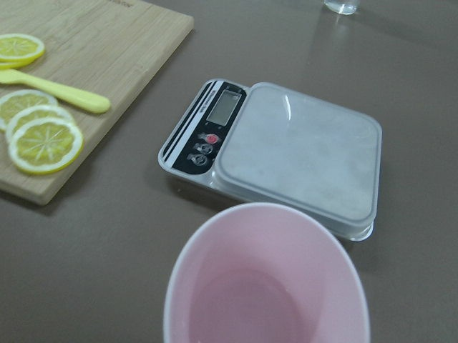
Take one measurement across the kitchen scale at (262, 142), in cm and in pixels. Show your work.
Actual size ≈ 19.8 cm
Edges: (184, 114), (378, 185)
Size in the image = √((378 − 184)² + (185 − 114)²) = 207 px
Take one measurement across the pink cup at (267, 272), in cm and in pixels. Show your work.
Actual size ≈ 7.7 cm
Edges: (172, 272), (356, 272)
Size in the image = 356 − 172 = 184 px
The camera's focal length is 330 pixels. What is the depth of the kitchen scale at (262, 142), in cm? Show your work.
Distance from the camera = focal length × actual size ÷ size in the image = 330 × 19.8 ÷ 207 = 31.6 cm
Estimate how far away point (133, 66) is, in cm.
38.7
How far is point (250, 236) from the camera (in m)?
0.167
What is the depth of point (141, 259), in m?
0.264
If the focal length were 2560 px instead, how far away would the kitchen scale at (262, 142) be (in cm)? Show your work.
Distance from the camera = focal length × actual size ÷ size in the image = 2560 × 19.8 ÷ 207 = 244.9 cm
